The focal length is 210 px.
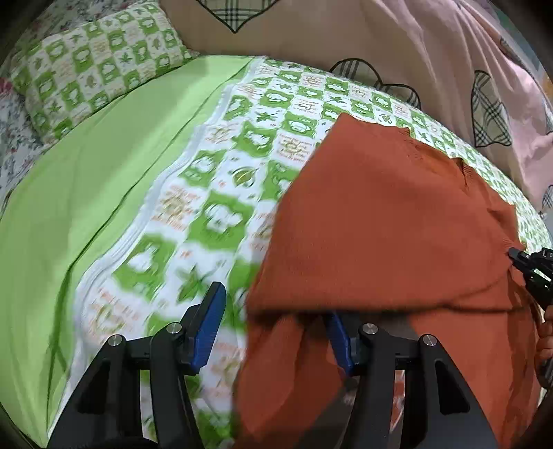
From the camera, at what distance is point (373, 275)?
0.111 meters

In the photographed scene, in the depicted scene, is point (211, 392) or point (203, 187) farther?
point (203, 187)

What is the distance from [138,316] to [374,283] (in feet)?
0.445

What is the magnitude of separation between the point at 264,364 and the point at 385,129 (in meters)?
0.285

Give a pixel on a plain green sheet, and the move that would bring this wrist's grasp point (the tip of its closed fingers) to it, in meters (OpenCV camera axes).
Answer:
(104, 173), offset (-0.151, -0.088, 0.013)

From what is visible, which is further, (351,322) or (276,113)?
(276,113)

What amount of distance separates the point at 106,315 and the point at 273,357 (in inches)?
3.78

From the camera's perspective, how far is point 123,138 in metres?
0.174

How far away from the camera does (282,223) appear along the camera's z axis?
0.406 ft

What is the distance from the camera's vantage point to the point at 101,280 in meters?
0.097

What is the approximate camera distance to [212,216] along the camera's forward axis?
0.478 ft

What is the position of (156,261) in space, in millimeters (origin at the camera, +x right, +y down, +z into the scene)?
(-74, 19, 122)

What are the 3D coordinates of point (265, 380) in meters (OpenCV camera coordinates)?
(-0.003, 0.073, 0.088)

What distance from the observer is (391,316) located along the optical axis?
0.115 metres

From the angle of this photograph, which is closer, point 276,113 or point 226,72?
point 276,113

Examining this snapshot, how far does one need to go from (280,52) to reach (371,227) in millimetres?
384

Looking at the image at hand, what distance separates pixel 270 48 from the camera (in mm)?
297

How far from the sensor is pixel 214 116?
20.3 cm
